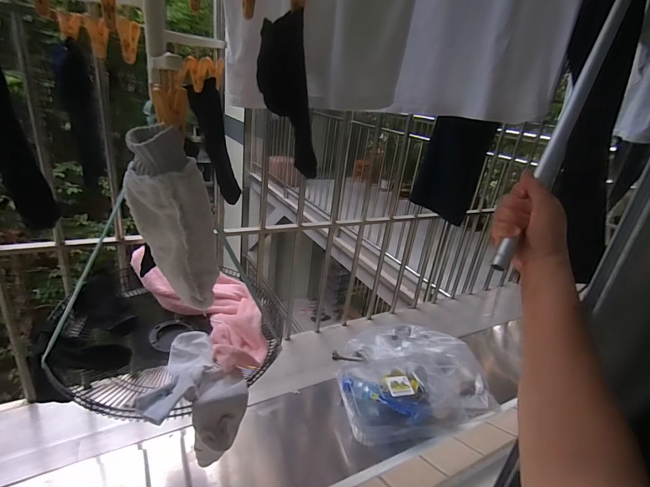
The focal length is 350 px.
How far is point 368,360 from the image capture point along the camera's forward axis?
1.115 m

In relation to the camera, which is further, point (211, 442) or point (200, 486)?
point (200, 486)

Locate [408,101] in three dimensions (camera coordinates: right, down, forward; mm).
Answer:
(171, -292, 733)

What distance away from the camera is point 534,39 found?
629mm

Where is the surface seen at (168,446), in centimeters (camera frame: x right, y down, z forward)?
(-47.3, 61.5, 106.9)

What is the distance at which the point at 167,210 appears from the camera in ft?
1.172

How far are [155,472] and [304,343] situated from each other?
1.852 ft

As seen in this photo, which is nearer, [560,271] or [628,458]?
[628,458]

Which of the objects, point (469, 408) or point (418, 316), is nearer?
point (469, 408)

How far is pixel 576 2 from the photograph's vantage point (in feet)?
1.910

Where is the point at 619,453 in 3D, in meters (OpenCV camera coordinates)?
(0.231, 0.165, 0.284)

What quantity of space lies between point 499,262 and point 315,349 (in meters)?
0.860

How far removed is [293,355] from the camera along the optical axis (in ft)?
3.794

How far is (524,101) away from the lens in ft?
2.136

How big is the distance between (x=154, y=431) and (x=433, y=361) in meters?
0.793

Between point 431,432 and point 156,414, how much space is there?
0.688 meters

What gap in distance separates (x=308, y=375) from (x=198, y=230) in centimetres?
86.1

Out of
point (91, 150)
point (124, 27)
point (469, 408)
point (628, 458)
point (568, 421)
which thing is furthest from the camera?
point (469, 408)

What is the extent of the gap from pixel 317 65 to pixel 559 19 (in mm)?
416

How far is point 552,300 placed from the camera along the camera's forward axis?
0.374 m

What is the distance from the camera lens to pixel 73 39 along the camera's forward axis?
0.545m

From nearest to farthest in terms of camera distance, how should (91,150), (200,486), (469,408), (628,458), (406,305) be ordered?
(628,458) → (91,150) → (469,408) → (200,486) → (406,305)

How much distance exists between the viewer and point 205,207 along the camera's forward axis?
0.374m
